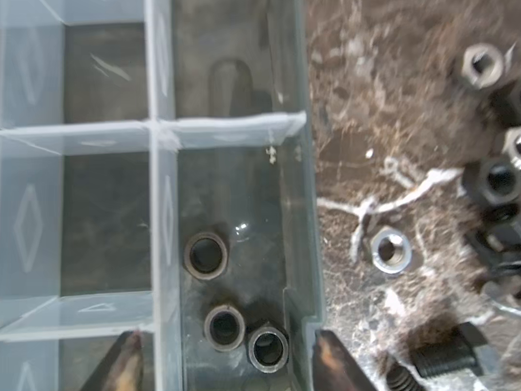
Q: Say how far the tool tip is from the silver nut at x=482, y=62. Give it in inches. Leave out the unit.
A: 8.1
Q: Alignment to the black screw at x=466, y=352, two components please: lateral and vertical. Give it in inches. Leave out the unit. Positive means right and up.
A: (4.6, -2.4)
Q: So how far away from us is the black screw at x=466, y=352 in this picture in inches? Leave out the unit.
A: 6.3
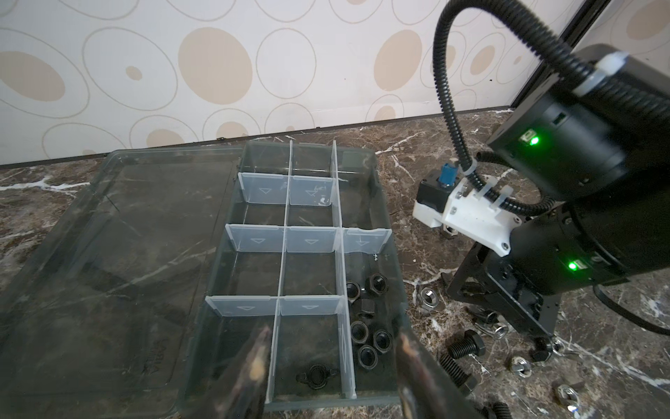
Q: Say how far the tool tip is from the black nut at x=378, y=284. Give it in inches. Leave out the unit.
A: 7.9
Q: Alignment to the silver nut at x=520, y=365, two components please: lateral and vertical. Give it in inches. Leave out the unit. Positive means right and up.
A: (7.8, -6.4)
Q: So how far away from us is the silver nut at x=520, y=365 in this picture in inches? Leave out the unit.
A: 9.8
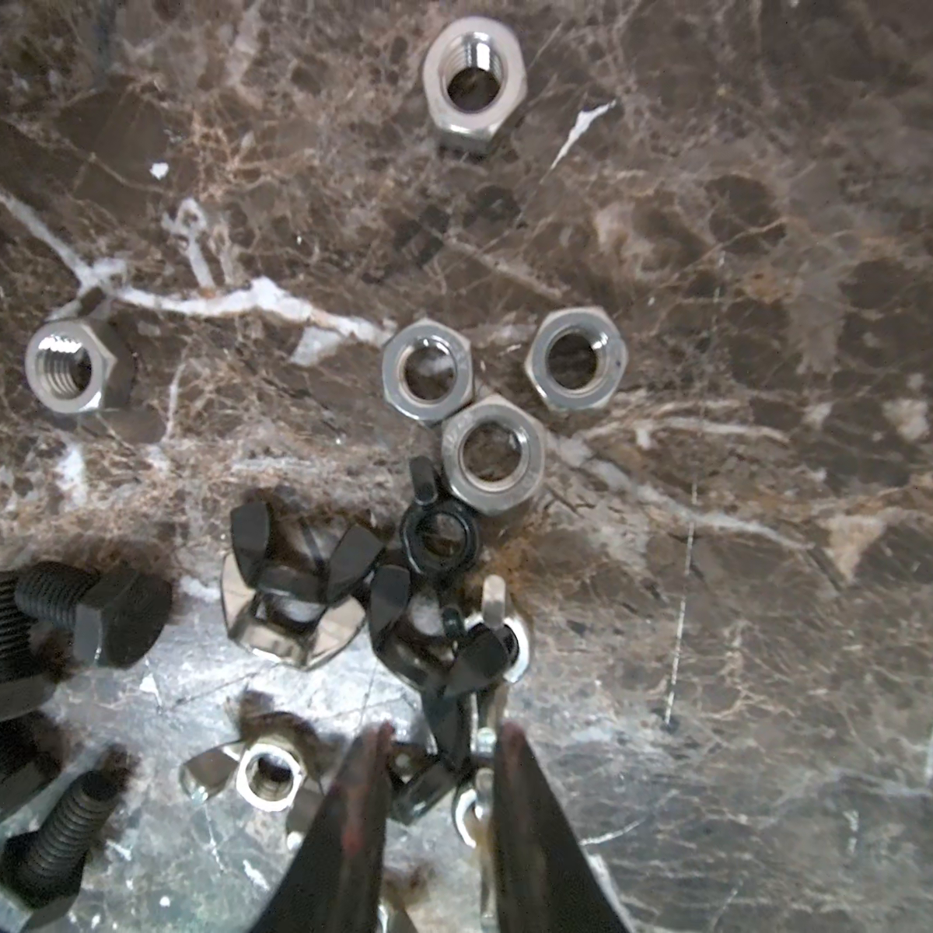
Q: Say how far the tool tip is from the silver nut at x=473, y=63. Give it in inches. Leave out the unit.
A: 5.3
